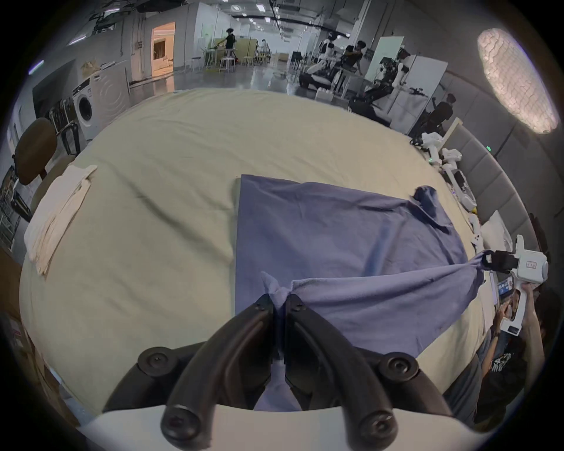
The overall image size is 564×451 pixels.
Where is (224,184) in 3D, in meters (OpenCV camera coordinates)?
(-0.095, -0.069, 0.259)

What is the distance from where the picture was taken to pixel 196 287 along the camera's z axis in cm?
17.0

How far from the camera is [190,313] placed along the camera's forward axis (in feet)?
0.502

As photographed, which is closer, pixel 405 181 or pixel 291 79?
pixel 405 181

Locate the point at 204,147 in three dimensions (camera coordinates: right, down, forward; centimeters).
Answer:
(-16.7, -16.9, 30.7)

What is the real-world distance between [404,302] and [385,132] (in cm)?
85.5

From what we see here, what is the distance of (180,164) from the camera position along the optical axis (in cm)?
26.8

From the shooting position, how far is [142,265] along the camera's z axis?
0.540 feet

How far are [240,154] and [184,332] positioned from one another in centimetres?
31.4

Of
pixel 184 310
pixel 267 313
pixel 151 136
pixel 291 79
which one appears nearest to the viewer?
pixel 267 313

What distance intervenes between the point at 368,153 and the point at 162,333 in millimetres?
623

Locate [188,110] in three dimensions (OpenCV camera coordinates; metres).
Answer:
(-0.318, -0.391, 0.415)

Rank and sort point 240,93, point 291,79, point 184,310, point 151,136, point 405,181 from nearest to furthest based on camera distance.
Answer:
point 184,310 < point 151,136 < point 405,181 < point 240,93 < point 291,79

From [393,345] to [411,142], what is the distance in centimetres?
109.3

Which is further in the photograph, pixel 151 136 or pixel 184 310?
pixel 151 136

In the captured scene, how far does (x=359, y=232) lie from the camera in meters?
0.260

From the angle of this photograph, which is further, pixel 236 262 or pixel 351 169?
pixel 351 169

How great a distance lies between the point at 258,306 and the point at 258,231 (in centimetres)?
14.1

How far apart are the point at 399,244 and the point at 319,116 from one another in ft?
1.745

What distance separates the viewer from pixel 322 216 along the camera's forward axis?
261 millimetres

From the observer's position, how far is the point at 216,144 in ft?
1.043

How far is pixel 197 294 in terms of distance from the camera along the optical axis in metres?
0.166

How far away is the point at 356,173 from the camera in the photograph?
35.6cm
